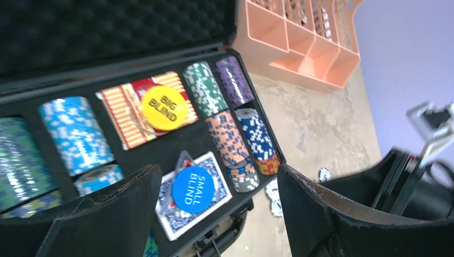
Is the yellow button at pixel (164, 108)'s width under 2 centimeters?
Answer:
no
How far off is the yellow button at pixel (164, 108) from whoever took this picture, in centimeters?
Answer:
24.6
